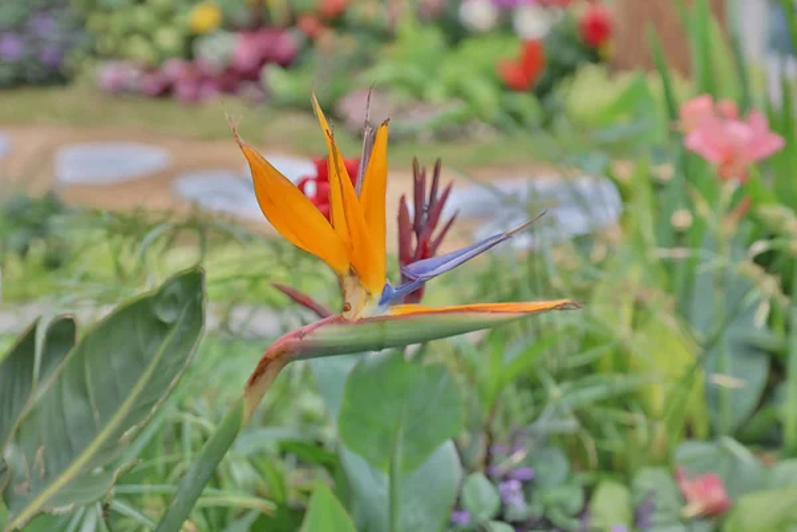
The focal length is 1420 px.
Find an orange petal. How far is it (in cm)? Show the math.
Location: (486, 307)
Endpoints: (388, 311), (578, 305)
Apparent size = sqrt((578 - 388)^2 + (311 - 305)^2) = 190 px
True size ≈ 11.0 cm
Distance = focal length * true size / apparent size = 1420 * 11.0 / 190 = 82.2 cm
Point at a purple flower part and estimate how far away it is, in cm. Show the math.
Location: (441, 266)
Endpoints: (379, 299), (538, 217)
Apparent size = sqrt((538 - 379)^2 + (299 - 217)^2) = 179 px
True size ≈ 11.0 cm
Distance = focal length * true size / apparent size = 1420 * 11.0 / 179 = 87.3 cm
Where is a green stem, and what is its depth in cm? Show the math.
Location: (720, 309)
Endpoints: (723, 186), (723, 434)
Apparent size = 434 - 186 = 248 px
True size ≈ 28.5 cm
Distance = focal length * true size / apparent size = 1420 * 28.5 / 248 = 163.2 cm
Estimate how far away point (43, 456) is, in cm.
102.7
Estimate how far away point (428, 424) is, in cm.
112.2
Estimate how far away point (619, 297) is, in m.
1.74
